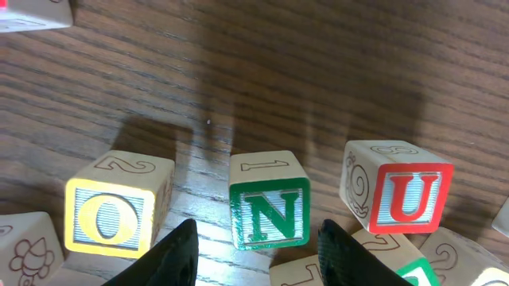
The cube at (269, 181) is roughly 29 mm across.
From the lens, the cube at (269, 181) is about 91 mm away.
